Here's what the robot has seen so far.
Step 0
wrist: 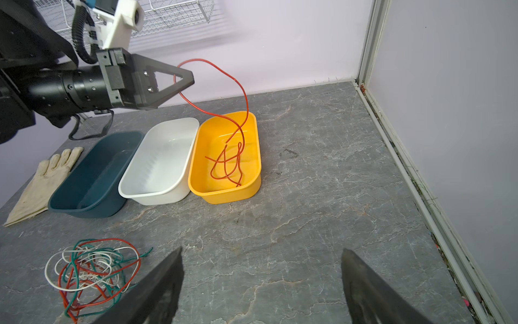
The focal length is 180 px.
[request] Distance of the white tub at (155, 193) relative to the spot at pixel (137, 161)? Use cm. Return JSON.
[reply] {"result_cm": 15.1}
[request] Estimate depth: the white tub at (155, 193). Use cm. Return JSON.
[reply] {"result_cm": 39.7}
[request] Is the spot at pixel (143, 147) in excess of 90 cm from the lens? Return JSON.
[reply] {"result": false}
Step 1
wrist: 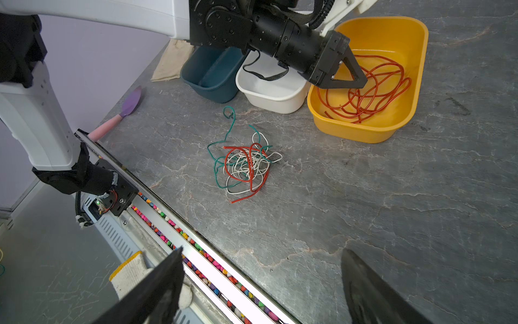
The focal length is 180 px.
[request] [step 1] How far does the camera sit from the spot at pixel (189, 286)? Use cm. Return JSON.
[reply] {"result_cm": 33.6}
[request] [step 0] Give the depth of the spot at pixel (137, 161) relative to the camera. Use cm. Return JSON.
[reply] {"result_cm": 49.0}
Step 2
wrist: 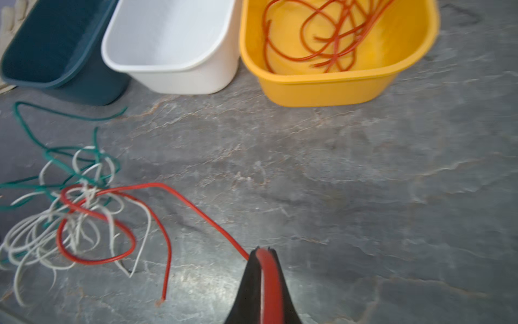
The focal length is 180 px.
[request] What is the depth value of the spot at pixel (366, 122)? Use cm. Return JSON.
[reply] {"result_cm": 19.4}
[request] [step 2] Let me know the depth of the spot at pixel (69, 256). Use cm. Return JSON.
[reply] {"result_cm": 22.7}
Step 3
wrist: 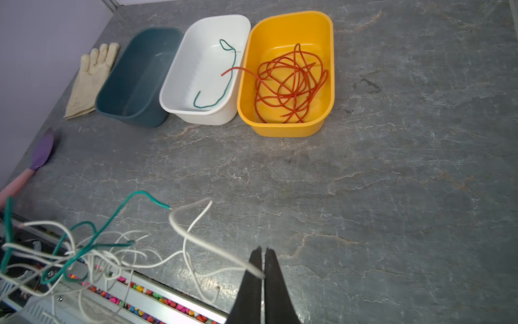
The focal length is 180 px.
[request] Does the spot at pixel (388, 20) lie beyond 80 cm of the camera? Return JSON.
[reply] {"result": false}
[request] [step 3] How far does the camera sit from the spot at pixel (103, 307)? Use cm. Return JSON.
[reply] {"result_cm": 33.6}
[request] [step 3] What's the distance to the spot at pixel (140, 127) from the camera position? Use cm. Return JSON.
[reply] {"result_cm": 45.4}
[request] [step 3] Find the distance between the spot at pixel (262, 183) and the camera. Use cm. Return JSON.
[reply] {"result_cm": 33.6}
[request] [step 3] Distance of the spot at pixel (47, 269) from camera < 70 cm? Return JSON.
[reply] {"result": true}
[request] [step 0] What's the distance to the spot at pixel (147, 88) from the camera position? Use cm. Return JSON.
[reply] {"result_cm": 26.3}
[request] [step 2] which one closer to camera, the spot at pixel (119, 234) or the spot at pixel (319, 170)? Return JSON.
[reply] {"result": "spot at pixel (319, 170)"}
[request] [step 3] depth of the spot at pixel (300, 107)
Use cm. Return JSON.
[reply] {"result_cm": 35.8}
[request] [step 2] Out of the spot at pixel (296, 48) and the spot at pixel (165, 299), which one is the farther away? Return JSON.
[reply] {"result": "spot at pixel (296, 48)"}
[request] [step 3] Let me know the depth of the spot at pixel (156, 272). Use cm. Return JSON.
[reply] {"result_cm": 33.2}
